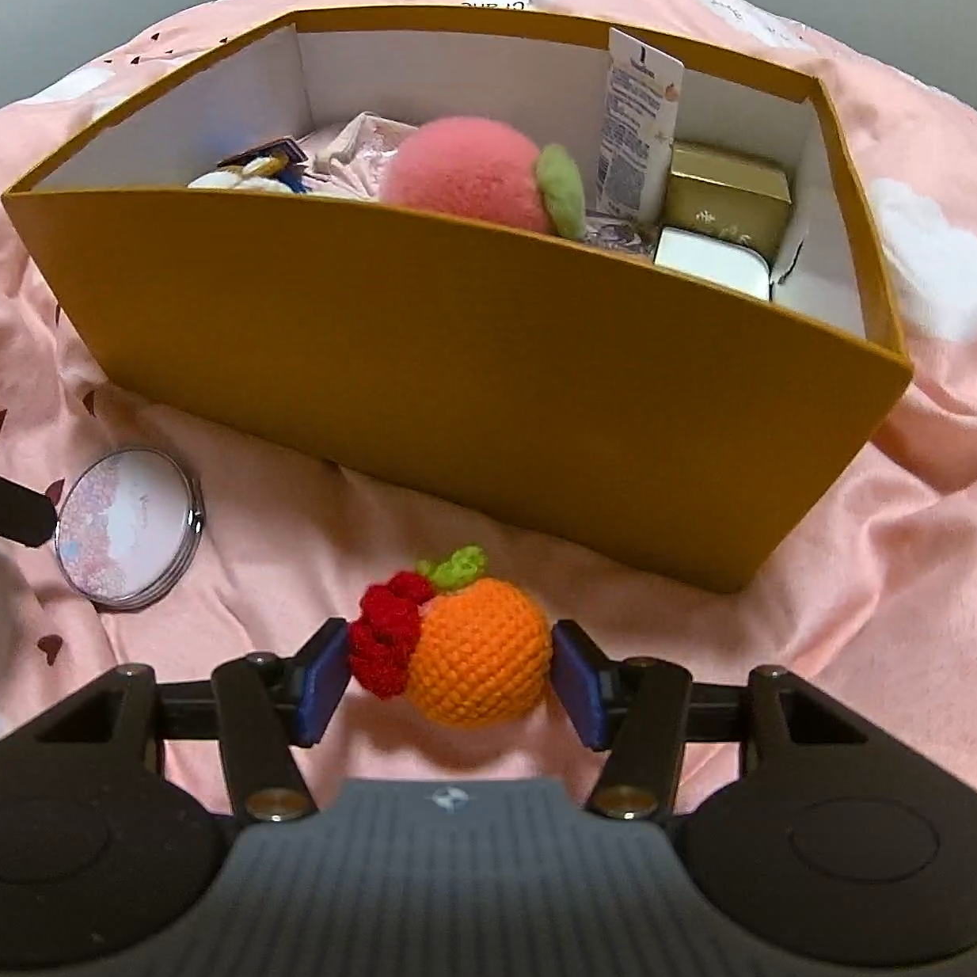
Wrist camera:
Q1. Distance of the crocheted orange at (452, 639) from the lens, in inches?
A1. ~5.4 in

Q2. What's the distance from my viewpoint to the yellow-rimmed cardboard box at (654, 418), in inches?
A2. ~5.3 in

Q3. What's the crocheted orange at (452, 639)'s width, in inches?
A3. ~1.9 in

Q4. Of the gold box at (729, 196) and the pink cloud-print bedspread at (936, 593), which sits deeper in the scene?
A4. The gold box

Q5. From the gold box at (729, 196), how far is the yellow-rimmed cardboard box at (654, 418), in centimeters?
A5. ~16.9 cm

